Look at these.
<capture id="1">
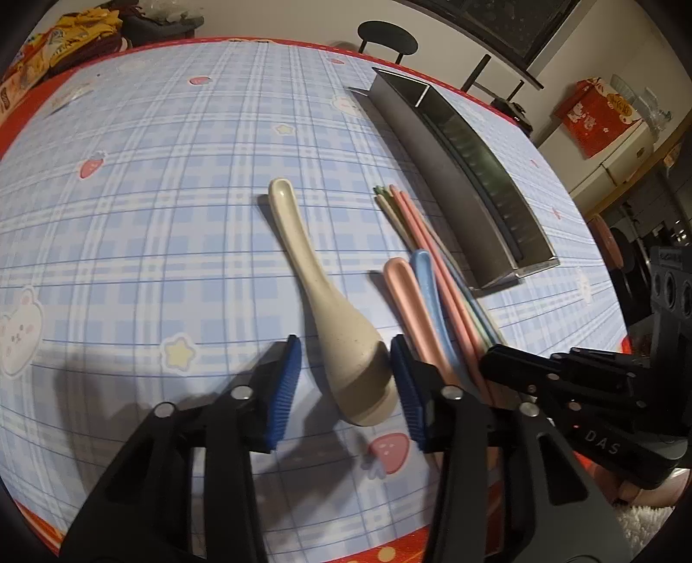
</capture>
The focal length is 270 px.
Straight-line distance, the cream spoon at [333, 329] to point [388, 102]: 0.254 meters.
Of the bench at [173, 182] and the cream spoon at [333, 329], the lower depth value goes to the cream spoon.
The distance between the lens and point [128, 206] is 0.125 meters.
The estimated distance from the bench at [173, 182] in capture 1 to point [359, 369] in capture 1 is 0.163 meters.
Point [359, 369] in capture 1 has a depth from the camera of 0.114 meters.
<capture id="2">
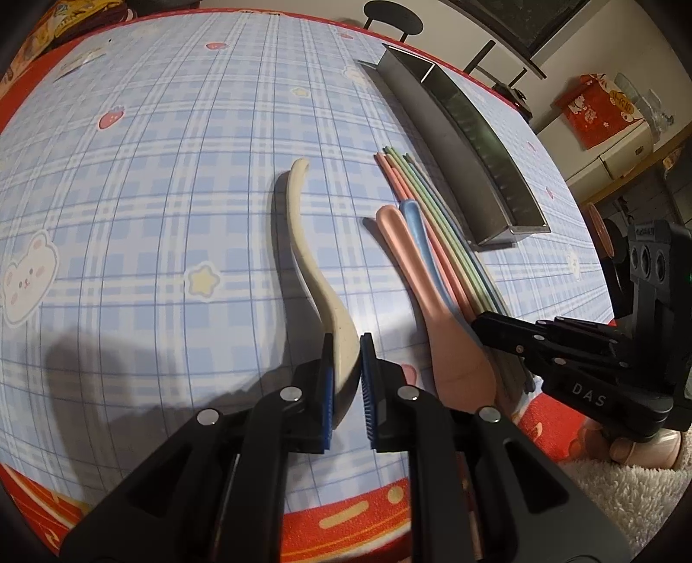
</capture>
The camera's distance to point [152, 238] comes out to 0.115 meters.
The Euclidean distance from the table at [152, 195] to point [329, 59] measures 0.267 meters.
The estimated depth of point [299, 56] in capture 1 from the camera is 0.295 meters.
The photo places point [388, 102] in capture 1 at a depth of 0.245 meters.
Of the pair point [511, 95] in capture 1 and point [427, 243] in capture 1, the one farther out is point [511, 95] in capture 1.
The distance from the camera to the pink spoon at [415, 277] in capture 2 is 0.161 meters.
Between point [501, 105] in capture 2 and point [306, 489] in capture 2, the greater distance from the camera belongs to point [501, 105] in capture 2.
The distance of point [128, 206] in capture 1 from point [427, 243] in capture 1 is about 0.205 meters.
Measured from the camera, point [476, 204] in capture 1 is 0.174 meters away.
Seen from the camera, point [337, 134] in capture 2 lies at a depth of 0.191 meters.
